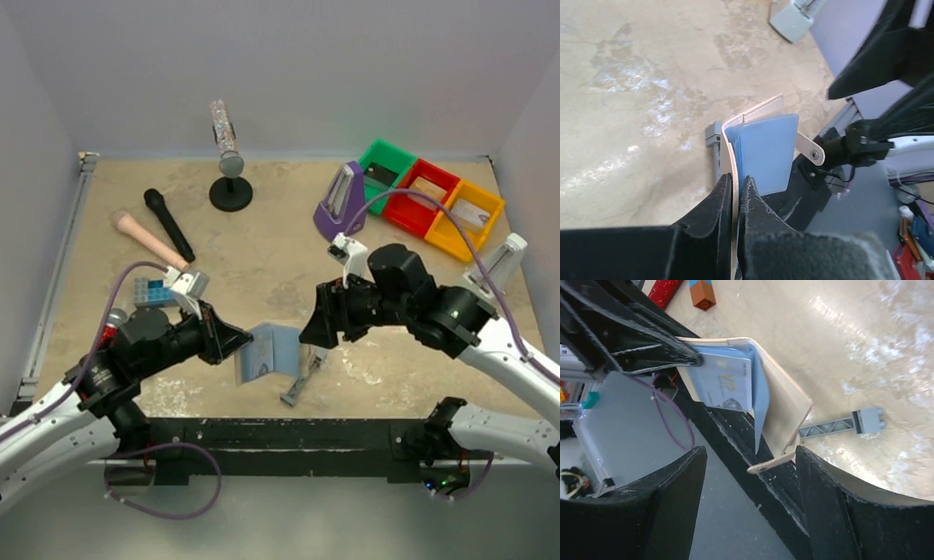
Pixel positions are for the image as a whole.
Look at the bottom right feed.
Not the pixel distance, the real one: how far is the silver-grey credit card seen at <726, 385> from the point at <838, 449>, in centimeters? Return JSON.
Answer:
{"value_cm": 19.7}
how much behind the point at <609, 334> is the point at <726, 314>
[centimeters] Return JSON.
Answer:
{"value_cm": 23.5}
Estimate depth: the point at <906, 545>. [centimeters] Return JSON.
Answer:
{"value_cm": 4.8}
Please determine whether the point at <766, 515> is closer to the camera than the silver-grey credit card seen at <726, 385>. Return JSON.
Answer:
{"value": false}
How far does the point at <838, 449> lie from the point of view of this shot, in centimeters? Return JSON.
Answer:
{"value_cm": 33.2}
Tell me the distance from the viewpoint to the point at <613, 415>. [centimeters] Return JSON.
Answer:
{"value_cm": 68.0}
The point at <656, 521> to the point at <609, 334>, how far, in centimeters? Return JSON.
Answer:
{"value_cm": 18.4}
